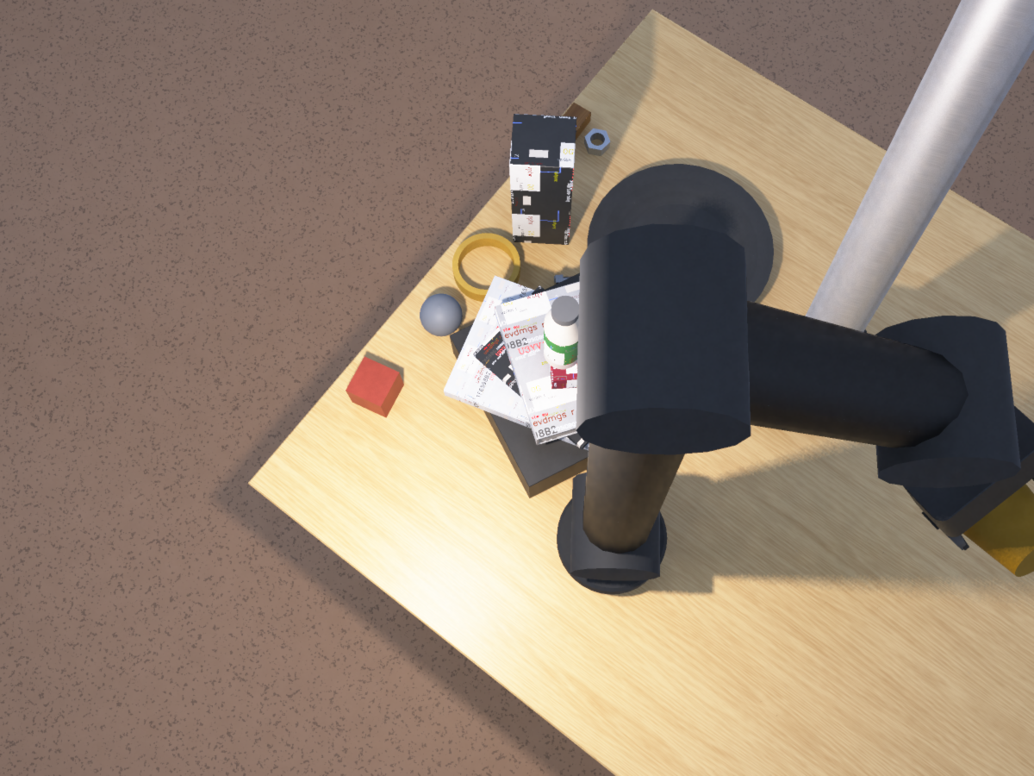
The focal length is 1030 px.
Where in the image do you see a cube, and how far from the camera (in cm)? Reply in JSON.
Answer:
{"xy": [375, 387], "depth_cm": 131.2}

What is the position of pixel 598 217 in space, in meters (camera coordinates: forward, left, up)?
(1.416, -0.112, 0.234)

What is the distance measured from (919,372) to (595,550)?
503mm

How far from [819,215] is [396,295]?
1085 millimetres

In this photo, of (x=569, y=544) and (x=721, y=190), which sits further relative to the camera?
(x=721, y=190)

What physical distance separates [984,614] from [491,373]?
672 mm

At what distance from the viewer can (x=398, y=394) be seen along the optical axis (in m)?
1.36

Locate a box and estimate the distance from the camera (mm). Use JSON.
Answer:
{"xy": [542, 178], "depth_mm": 1254}

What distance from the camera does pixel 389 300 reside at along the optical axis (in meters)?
2.27

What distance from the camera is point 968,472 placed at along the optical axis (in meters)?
0.80

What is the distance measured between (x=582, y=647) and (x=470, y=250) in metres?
0.55

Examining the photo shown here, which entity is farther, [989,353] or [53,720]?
[53,720]

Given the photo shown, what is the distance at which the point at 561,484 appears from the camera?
132.0cm

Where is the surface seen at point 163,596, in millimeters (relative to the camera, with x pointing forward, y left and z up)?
(2077, 714, -420)

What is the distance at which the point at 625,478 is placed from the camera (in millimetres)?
807

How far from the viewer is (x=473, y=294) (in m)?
1.38

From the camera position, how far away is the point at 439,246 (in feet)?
7.57

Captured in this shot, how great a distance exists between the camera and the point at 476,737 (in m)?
1.98
